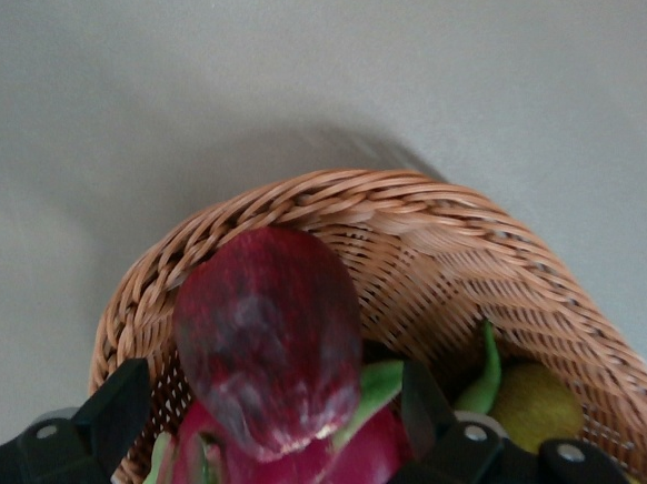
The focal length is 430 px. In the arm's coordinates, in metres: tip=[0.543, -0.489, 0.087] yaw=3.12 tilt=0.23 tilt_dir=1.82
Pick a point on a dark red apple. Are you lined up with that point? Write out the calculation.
Dark red apple: pixel (266, 356)
Where the gripper would land: (275, 385)
Error right in the picture ~ -0.002 m
Error up in the picture ~ 0.025 m
Picture right, in the arm's axes = (cos(yaw), sin(yaw)) = (cos(3.12), sin(3.12)) = (-1.000, 0.022)
Picture up, in the arm's axes = (-sin(yaw), cos(yaw)) = (-0.022, -1.000)
Move = error right * picture right + error up * picture up = -0.002 * (-1.000, 0.022) + 0.025 * (-0.022, -1.000) = (0.001, -0.025) m
New position = tip + move = (0.543, -0.489) + (0.001, -0.025) = (0.544, -0.514) m
Distance to move = sqrt(0.001**2 + (-0.025)**2) = 0.025 m
Lined up (within 0.02 m)? 0.025 >= 0.02, so no
